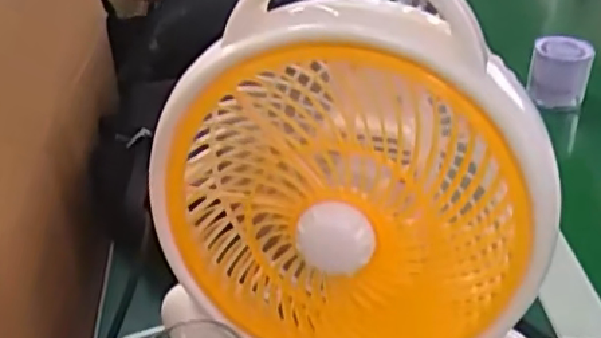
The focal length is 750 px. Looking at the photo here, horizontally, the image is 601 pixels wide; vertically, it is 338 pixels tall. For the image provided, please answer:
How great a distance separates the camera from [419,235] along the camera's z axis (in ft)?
1.192

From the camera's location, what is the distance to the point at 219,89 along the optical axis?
367mm

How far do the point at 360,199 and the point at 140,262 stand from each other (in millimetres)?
256

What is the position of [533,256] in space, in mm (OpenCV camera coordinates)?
(121, 46, 381)

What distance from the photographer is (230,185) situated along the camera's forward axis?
46.8cm

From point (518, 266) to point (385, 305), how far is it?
71mm

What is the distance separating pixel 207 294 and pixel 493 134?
0.190 m

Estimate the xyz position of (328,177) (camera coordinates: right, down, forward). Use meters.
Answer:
(0.015, 0.005, 0.391)

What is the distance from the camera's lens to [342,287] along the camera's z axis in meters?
0.386

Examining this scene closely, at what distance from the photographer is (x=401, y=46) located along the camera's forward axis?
331 millimetres

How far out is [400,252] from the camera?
1.209ft

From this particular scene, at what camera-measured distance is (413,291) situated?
0.379 m

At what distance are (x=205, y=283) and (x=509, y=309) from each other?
16.9 centimetres

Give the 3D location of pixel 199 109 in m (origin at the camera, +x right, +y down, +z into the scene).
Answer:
(-0.050, -0.029, 0.380)

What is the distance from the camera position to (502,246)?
0.466 meters

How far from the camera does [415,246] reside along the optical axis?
0.366 m

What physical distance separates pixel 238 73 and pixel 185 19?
0.545 metres
